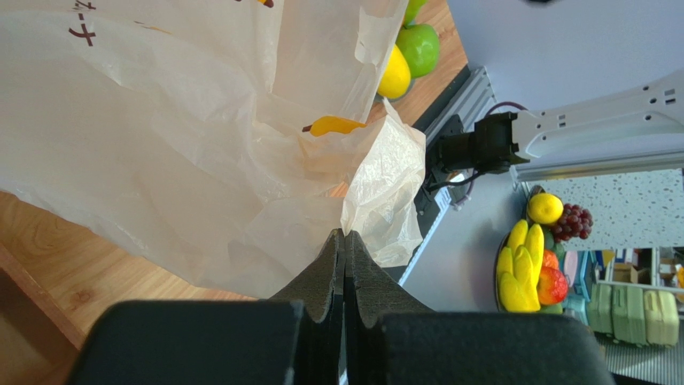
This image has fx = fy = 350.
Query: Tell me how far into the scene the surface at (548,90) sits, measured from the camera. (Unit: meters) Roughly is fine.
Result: 0.76 m.
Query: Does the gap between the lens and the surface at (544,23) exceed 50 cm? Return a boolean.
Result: True
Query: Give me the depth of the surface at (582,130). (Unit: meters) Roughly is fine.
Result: 0.43 m.
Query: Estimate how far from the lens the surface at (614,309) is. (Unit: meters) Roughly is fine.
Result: 3.57 m.
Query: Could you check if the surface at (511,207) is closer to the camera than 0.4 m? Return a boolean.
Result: False
